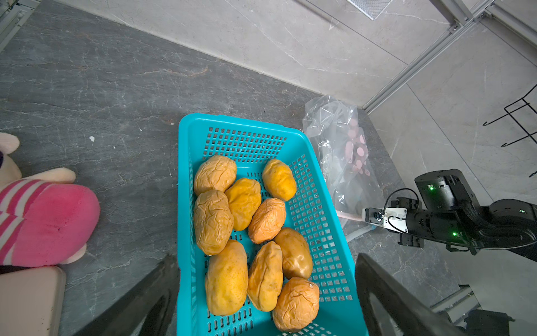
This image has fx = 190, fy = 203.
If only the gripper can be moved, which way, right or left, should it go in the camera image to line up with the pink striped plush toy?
Left.
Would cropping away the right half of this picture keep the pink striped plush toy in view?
Yes.
